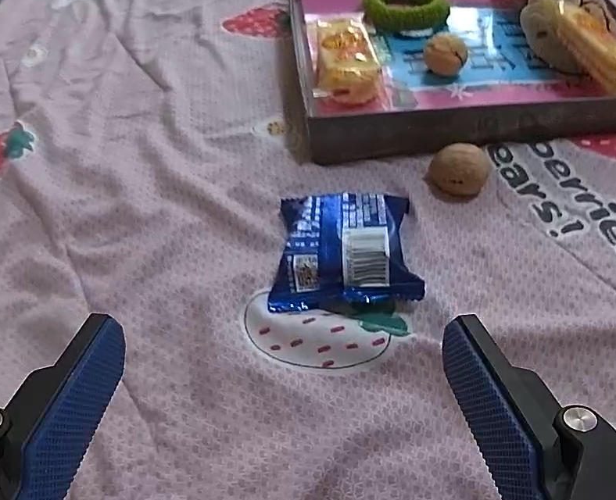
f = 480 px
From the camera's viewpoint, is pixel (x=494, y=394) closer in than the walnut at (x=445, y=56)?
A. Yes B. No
A
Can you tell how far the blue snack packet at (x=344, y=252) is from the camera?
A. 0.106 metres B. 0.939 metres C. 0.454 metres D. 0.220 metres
D
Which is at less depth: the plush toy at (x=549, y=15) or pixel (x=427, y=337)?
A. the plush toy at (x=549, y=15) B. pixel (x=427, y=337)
B
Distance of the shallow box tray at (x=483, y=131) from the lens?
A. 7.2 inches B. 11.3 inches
B
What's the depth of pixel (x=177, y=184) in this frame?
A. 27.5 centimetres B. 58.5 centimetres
A
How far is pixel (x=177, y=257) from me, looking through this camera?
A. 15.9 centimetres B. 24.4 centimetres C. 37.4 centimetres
B
